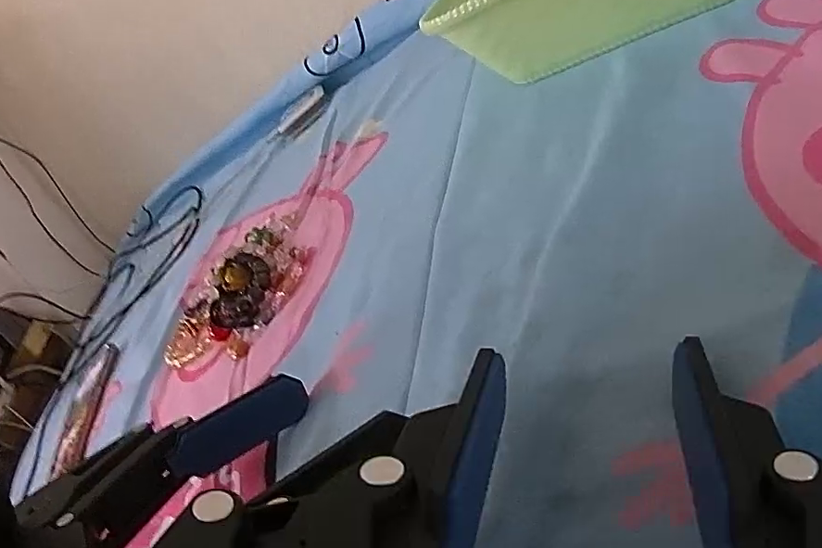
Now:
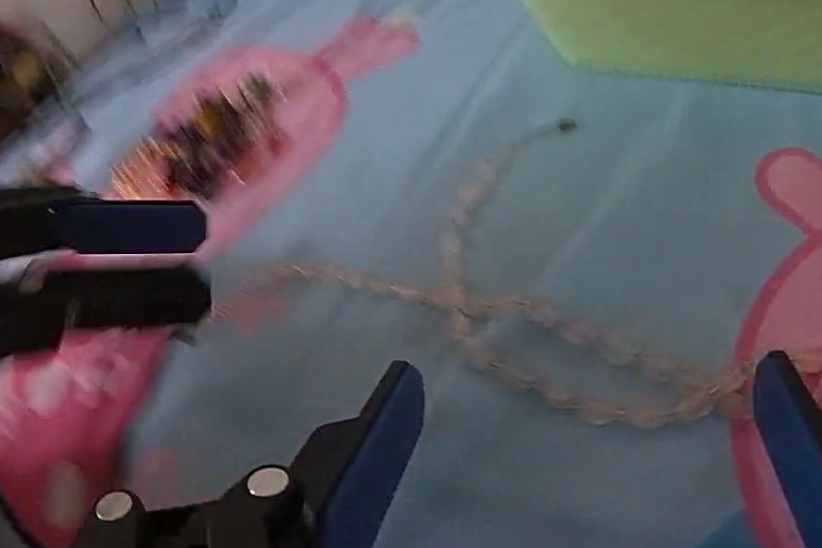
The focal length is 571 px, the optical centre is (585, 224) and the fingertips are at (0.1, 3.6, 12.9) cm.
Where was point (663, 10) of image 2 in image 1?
out of view
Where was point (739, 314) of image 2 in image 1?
[734, 153]
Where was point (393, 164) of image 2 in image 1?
[415, 211]
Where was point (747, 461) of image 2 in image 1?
[797, 233]
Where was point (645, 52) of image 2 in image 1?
[575, 39]
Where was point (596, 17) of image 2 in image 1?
[522, 29]
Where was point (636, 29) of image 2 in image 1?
[558, 22]
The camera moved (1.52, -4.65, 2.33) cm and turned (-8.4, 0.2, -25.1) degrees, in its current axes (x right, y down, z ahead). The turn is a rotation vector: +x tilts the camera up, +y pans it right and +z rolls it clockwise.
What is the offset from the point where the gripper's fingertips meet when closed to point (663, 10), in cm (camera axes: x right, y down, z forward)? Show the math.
Match in image 1: out of view, so can't triangulate
Depth by eye ~ 18.8 cm
Right of the camera ~ 2.7 cm
Down from the camera ~ -7.5 cm
From the fingertips = (right, down, depth) - fingertips = (2.7, -7.5, 18.8) - (0.1, 3.6, 12.9) = (2.6, -11.1, 5.9) cm
Would closing now pinch that exact spot? no
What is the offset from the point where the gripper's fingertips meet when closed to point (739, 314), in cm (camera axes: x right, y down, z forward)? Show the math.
Match in image 1: (734, 153)
Lens distortion: small
With the camera's turn undone = (734, 153) rotated by (8.4, -0.2, 25.1) degrees = (770, 141)
Disparity in y = 141 - 314 = -173 px
Pixels from centre = 141 - 224 = -83 px
Depth = (focal length * move down - pixels from centre * move ahead) / disparity = (571 * (-4.65) - (-83) * 2.33) / (-173) = (-2655.15 - (-193.39)) / (-173) = -2461.76 / (-173) = 14.2 cm
Right of the camera = (x - centre x) * depth / focal length = (739 - 585) * 14.2 / 571 = 3.8 cm
Down from the camera = (y - centre y) * depth / focal length = (314 - 224) * 14.2 / 571 = 2.2 cm
From the fingertips = (right, down, depth) - fingertips = (3.8, 2.2, 14.2) - (0.1, 3.6, 12.9) = (3.7, -1.4, 1.3) cm
Would closing now pinch that exact spot? no
